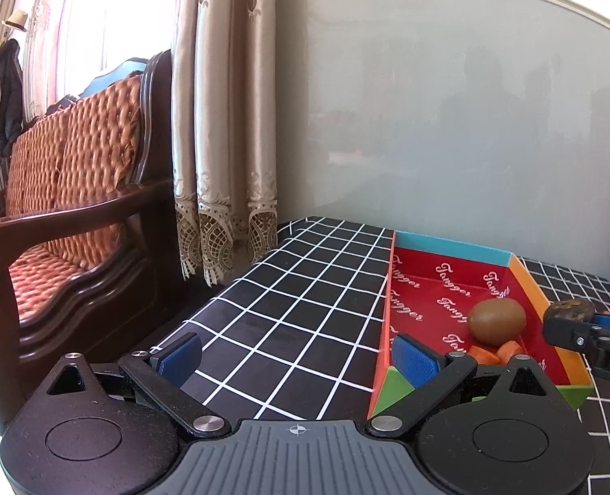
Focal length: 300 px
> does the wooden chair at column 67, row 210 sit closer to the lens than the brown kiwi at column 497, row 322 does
No.
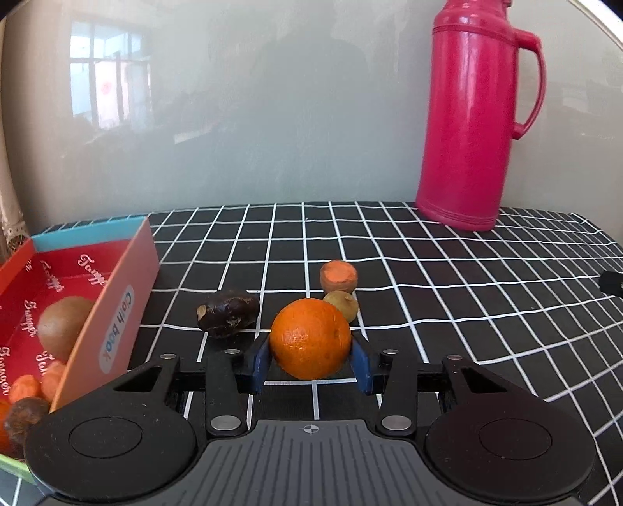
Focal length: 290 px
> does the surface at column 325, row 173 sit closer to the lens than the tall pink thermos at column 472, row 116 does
No.
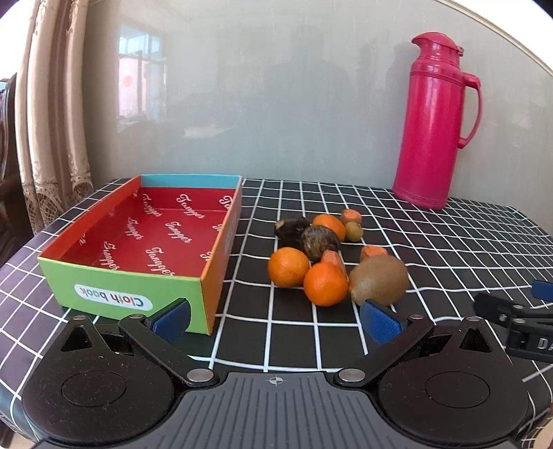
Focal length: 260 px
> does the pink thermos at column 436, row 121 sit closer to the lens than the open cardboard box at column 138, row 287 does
No.
